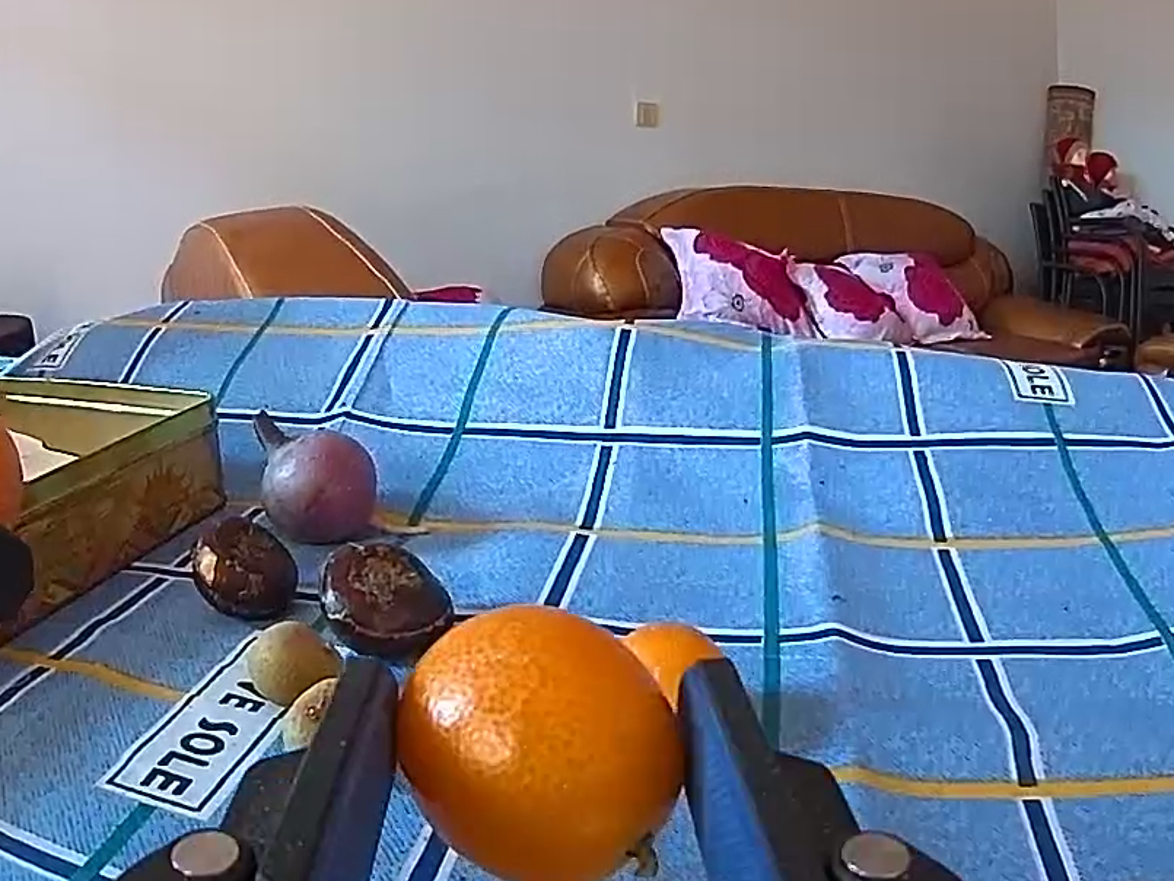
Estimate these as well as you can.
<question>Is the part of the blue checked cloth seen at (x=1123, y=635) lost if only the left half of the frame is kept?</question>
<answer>Yes.</answer>
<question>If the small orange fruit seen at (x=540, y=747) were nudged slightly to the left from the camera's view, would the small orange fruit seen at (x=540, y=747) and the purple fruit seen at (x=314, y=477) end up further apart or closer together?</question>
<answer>Closer together.</answer>
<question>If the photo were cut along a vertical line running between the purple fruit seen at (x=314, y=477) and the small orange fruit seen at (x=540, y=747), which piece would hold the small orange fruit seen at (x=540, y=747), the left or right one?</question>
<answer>Right.</answer>
